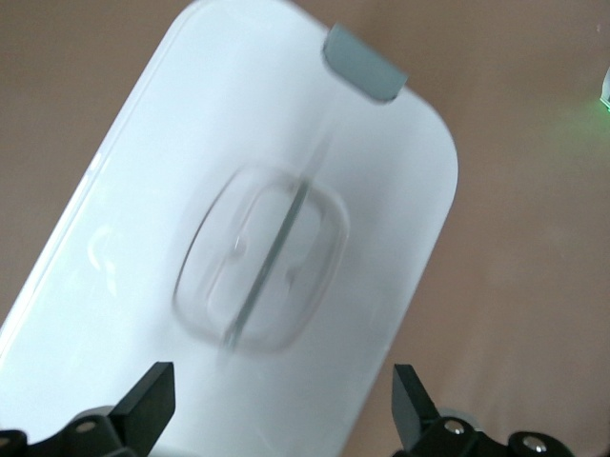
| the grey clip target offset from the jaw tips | Right: 4.5 cm / up: 17.5 cm / forward: 11.5 cm. |
